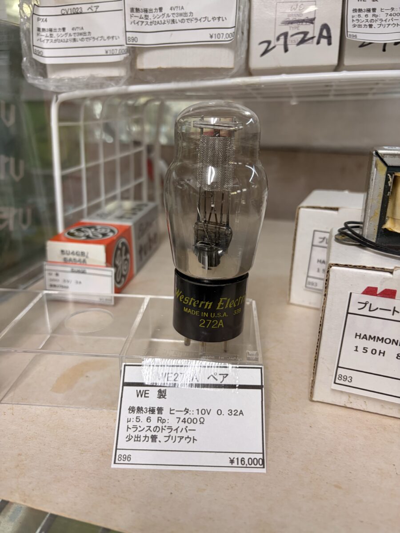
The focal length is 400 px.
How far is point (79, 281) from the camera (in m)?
0.276
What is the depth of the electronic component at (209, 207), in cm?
18.1
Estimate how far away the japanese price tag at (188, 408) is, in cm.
16.1
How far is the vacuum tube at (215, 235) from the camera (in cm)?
18.1
